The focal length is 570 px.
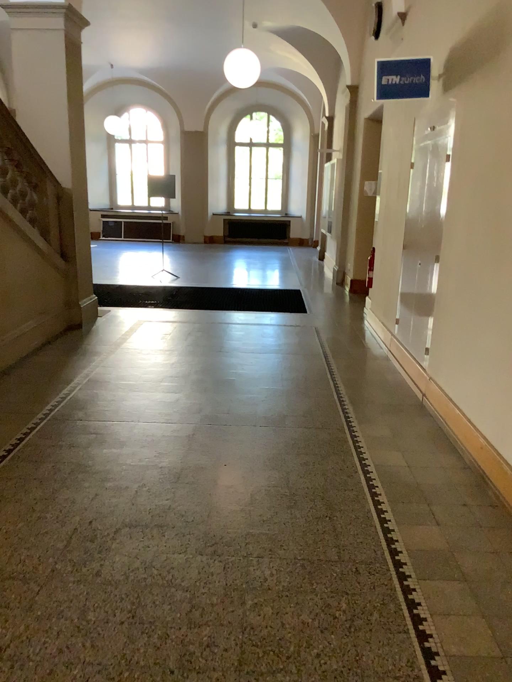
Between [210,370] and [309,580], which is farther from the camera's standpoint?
[210,370]

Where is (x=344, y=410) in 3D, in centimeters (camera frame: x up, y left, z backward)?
(-56, -65, -411)

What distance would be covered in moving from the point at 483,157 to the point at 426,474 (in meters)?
1.97

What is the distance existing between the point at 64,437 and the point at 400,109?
3.52 metres

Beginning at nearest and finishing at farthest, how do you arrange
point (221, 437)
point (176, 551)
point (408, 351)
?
1. point (176, 551)
2. point (221, 437)
3. point (408, 351)

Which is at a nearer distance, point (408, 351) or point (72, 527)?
point (72, 527)

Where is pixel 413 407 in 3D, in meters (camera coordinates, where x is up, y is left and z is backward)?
(-0.55, -1.18, -4.23)

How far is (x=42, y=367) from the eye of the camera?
4711 mm

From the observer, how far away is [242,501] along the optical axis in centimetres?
288

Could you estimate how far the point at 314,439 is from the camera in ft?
11.9

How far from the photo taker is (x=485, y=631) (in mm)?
2049

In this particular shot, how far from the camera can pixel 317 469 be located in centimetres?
324

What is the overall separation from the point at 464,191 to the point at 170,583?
2896 millimetres

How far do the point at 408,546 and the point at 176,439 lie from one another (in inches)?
63.2

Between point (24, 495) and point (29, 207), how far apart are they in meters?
2.95

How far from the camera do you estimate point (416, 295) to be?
464 centimetres

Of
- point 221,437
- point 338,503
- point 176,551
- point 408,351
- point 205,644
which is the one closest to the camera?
point 205,644

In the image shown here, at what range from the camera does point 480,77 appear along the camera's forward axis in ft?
11.5

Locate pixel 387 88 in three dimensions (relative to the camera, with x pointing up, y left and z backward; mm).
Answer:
(1926, -1032, -4441)

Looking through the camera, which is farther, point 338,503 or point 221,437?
point 221,437

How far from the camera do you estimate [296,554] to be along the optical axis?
2.46m

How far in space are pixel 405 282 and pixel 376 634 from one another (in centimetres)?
325

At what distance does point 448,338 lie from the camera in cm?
363
